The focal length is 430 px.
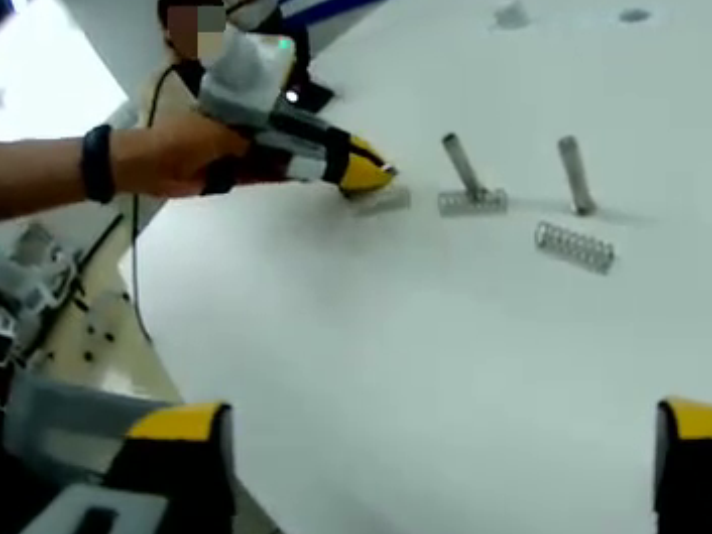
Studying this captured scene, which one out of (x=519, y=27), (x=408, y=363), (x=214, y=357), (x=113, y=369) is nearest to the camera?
(x=408, y=363)

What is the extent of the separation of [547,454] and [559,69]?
36.0 cm

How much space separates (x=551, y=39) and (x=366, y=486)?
0.483 metres

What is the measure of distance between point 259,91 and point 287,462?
261 millimetres

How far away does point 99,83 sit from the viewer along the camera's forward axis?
343.0cm

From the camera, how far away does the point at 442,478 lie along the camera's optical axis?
0.196 metres

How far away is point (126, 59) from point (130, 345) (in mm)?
3030

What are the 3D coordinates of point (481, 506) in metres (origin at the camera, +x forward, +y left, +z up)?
(0.175, -0.053, -0.119)

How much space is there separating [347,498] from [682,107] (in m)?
0.362

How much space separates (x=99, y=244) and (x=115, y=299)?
1637 mm

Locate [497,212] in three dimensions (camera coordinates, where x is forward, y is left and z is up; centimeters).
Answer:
(28.6, -10.0, 3.8)

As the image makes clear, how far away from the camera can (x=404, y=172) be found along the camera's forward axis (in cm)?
38.0

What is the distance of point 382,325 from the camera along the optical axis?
0.282m

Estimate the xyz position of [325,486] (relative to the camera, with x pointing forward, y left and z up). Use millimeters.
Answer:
(229, 24, -131)

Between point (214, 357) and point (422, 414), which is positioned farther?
point (214, 357)

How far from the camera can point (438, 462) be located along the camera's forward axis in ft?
0.665

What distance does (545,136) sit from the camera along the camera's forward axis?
1.002 feet

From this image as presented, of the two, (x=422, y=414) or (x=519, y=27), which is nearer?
(x=422, y=414)

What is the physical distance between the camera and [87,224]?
3.801 metres

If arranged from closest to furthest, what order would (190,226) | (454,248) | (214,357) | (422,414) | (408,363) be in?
(422,414) < (408,363) < (454,248) < (214,357) < (190,226)

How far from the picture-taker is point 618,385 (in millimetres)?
171

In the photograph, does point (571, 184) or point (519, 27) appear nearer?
point (571, 184)

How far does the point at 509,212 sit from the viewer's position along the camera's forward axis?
279mm
